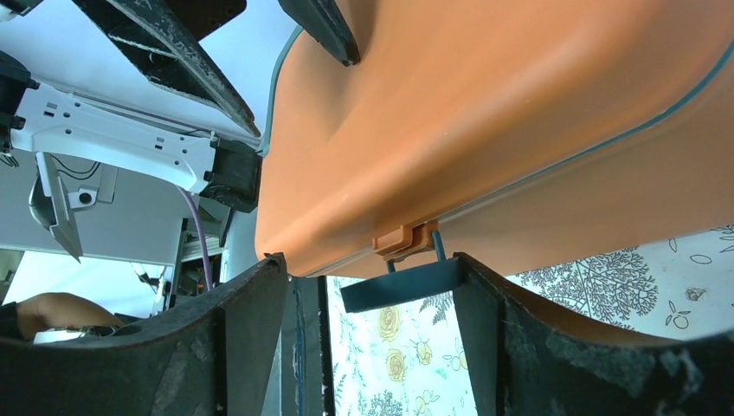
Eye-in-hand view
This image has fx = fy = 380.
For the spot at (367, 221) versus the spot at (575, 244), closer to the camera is the spot at (367, 221).
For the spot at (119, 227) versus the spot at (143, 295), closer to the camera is the spot at (119, 227).
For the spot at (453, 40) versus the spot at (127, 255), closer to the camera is the spot at (453, 40).
